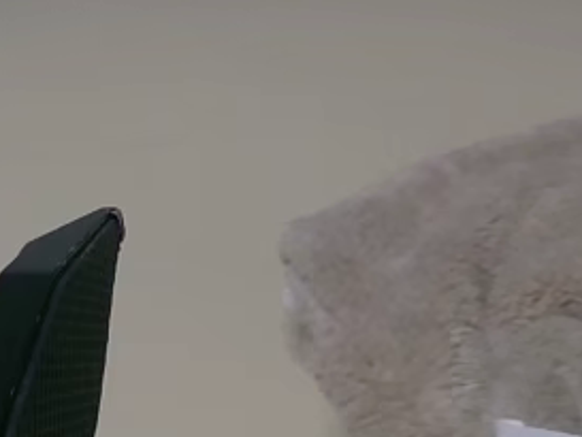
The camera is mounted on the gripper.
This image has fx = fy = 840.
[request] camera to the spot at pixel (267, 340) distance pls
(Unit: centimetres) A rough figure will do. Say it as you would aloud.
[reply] thirty-five centimetres
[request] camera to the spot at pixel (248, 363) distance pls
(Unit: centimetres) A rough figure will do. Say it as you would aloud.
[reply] thirty-four centimetres
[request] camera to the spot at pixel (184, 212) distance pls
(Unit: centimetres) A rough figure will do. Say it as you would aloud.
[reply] forty-three centimetres
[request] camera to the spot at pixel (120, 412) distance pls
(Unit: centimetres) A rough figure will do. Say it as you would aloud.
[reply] thirty-two centimetres
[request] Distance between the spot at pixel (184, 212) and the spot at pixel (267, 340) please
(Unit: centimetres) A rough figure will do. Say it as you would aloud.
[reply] eleven centimetres
